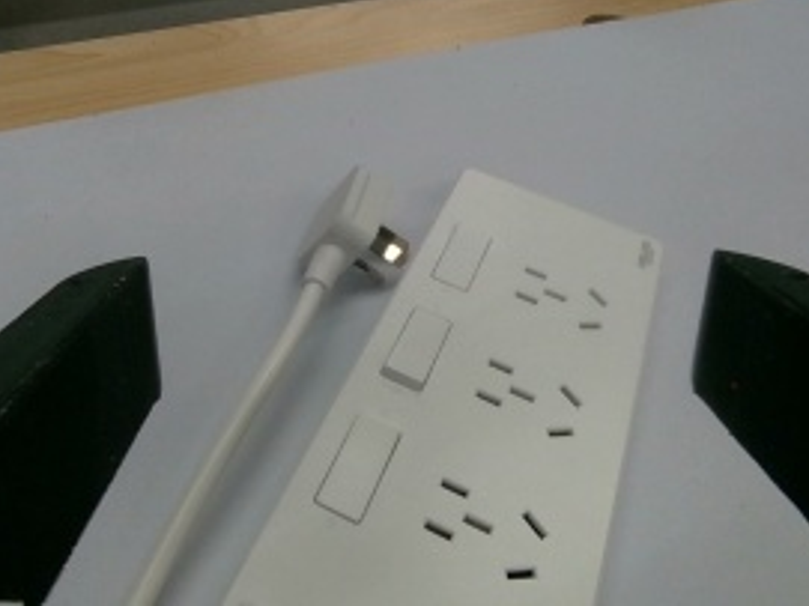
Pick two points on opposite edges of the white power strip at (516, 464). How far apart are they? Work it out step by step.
True size: about 8.3 cm
Endpoints: (353, 374), (611, 517)
Size in the image = sqrt((611 - 353)^2 + (517 - 374)^2) = 295 px
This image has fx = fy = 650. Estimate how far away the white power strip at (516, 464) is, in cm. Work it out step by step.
Distance from the camera = focal length * true size / size in the image = 650 * 8.3 / 295 = 18.3 cm
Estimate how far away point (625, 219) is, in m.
0.295
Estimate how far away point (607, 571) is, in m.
0.195
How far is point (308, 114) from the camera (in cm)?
32.0
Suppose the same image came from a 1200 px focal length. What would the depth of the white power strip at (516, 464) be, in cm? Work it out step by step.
Distance from the camera = focal length * true size / size in the image = 1200 * 8.3 / 295 = 33.8 cm
